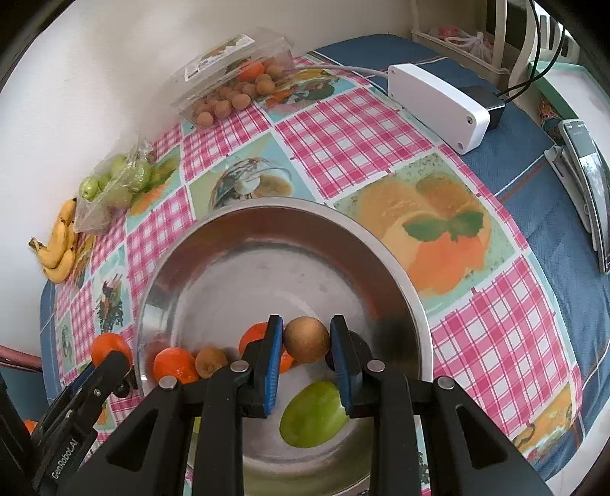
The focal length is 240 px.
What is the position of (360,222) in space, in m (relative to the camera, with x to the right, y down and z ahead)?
(0.045, -0.031, 0.179)

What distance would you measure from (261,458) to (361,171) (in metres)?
0.26

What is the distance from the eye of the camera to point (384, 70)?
23.4 cm

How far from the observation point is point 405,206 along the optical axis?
0.17 m

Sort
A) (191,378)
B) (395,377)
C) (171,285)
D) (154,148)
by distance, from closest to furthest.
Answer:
(395,377) → (191,378) → (171,285) → (154,148)

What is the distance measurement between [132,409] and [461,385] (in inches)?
13.33

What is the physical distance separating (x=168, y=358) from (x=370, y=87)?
1.163 ft

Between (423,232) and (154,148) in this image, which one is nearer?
(423,232)

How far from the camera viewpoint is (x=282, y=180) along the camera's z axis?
0.21m

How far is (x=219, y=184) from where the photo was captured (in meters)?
0.23

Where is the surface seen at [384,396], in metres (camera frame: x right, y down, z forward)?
(0.025, 0.041, 0.061)

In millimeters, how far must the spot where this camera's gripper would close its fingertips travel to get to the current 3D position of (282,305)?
50

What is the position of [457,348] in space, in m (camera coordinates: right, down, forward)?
(0.107, 0.060, 0.130)

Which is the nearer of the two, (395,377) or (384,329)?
(395,377)

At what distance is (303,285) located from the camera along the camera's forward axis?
175 mm

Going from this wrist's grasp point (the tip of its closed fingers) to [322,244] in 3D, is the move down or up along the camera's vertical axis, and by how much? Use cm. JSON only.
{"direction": "up", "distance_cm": 4.9}

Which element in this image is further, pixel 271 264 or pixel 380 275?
pixel 271 264

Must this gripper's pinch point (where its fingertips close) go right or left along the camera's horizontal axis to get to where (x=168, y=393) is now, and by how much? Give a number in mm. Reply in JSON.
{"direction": "left", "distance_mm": 45}

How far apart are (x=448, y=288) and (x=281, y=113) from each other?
0.26 meters

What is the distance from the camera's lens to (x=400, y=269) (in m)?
0.13

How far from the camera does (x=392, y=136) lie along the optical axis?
0.20 metres

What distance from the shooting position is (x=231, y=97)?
257 mm

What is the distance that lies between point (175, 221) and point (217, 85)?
0.574 feet

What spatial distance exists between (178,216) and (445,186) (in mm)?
275

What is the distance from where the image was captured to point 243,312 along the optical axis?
183 millimetres

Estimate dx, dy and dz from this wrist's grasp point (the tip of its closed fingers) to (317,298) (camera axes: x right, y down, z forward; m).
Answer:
(0.009, -0.010, 0.040)

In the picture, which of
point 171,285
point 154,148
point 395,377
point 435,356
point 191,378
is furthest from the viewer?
point 154,148
